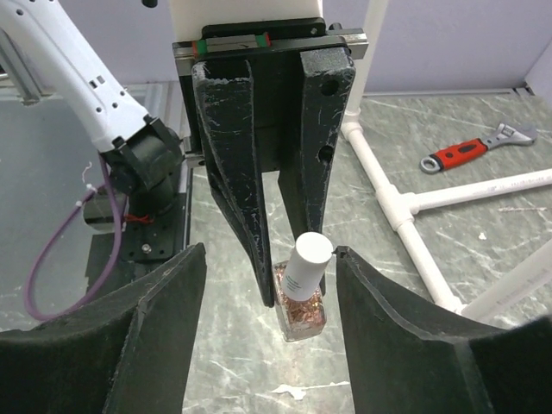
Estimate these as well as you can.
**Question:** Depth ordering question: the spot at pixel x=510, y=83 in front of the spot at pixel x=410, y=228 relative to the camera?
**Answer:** no

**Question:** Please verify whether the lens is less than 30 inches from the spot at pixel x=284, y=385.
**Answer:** yes

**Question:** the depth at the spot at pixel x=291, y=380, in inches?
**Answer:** around 17.0 inches

